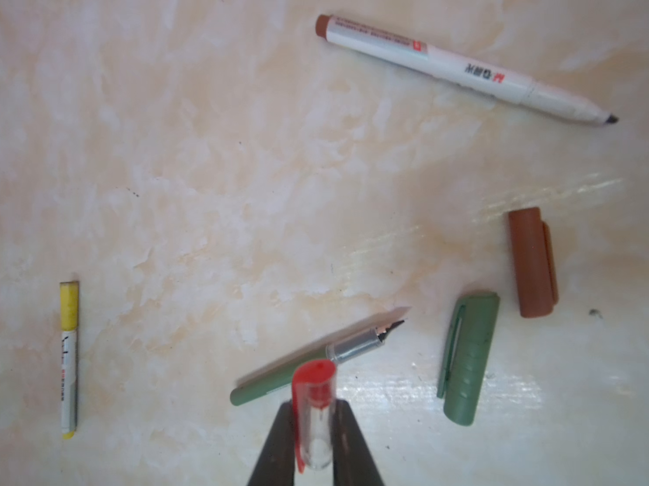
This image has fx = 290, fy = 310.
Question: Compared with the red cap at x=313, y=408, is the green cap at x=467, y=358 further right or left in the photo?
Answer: right

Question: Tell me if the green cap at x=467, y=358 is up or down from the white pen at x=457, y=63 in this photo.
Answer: down

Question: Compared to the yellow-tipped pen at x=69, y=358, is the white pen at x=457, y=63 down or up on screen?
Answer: up

